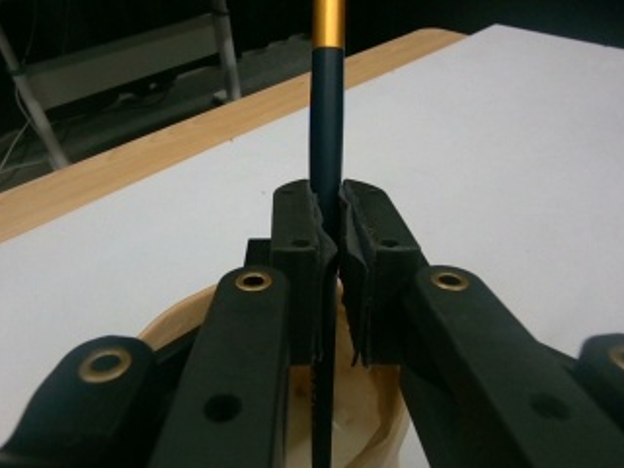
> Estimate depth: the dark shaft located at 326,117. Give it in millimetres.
91 mm.
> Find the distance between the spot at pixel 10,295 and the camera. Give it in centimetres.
23 cm.
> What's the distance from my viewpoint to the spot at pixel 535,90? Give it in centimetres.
40 cm.
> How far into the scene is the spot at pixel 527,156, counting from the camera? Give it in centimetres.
31 cm.
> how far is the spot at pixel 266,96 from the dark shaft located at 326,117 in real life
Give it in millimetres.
387 mm.
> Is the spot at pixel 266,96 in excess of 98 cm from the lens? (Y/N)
N.
